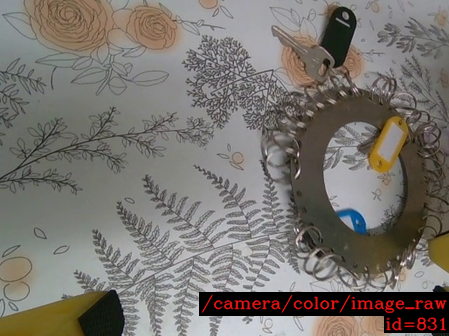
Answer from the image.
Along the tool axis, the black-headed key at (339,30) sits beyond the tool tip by 8 in.
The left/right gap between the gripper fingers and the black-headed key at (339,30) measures 2 in to the right.
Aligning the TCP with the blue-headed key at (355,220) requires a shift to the right.
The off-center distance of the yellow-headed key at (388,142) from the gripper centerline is 4 in to the right.
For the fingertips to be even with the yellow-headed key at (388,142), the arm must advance 7 in.
